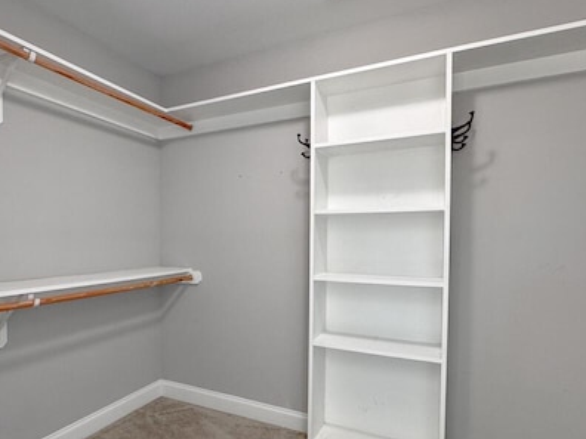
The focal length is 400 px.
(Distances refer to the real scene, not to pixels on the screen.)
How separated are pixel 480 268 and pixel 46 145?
232 centimetres

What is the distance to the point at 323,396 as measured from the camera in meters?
2.31

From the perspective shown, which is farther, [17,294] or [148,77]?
[148,77]

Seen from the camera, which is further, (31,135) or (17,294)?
(31,135)

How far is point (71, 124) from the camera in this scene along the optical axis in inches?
82.3

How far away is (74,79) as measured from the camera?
5.72ft

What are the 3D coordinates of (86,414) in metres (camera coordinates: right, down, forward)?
(-1.21, 1.15, 2.08)

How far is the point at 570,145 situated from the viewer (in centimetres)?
210

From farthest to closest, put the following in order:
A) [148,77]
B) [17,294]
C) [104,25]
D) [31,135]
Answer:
[148,77]
[104,25]
[31,135]
[17,294]

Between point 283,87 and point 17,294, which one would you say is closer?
point 17,294

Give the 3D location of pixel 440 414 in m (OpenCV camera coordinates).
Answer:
(0.68, 0.94, 1.98)

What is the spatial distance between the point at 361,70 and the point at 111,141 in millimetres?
1495

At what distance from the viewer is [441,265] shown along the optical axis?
7.24ft

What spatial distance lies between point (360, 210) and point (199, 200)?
3.78ft

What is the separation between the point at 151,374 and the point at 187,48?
2217mm

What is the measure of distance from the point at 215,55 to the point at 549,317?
7.79 feet

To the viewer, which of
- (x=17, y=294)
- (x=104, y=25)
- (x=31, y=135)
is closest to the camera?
(x=17, y=294)

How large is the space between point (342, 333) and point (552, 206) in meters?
1.18

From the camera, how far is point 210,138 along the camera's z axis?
269 cm

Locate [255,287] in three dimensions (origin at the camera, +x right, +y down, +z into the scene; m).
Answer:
(-0.26, 0.45, 2.56)

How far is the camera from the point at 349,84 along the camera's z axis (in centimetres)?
227

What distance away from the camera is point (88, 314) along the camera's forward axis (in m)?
2.12

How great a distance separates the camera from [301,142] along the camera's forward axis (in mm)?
2464
